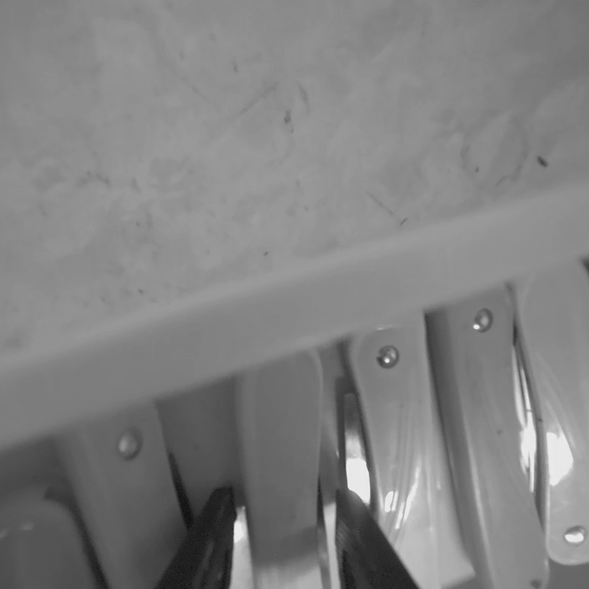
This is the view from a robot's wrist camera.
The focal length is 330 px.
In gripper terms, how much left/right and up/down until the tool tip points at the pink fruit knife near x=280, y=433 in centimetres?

Right by 0.3 cm, up by 2.5 cm.

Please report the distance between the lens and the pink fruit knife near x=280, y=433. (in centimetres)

8.1 cm.

